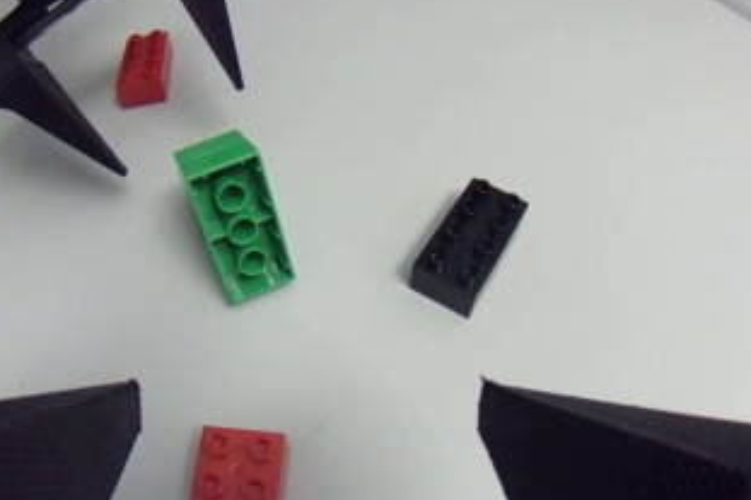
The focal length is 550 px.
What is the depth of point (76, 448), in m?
0.083
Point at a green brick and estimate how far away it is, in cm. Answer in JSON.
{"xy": [218, 163], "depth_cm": 21.3}
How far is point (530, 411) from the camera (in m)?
0.091
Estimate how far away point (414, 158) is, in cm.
29.8
